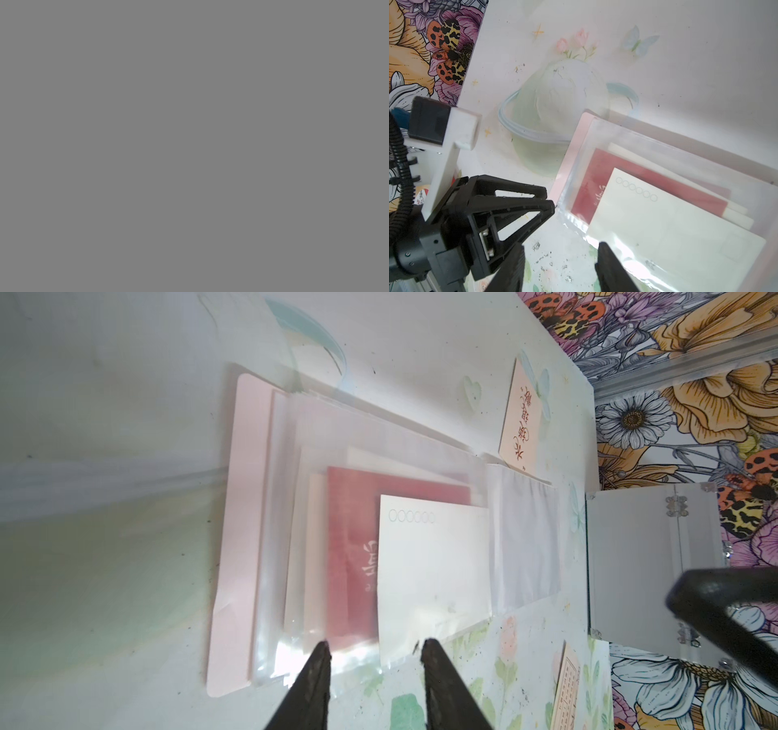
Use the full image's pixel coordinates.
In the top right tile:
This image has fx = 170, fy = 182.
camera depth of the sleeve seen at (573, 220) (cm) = 25
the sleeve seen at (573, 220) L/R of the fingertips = right
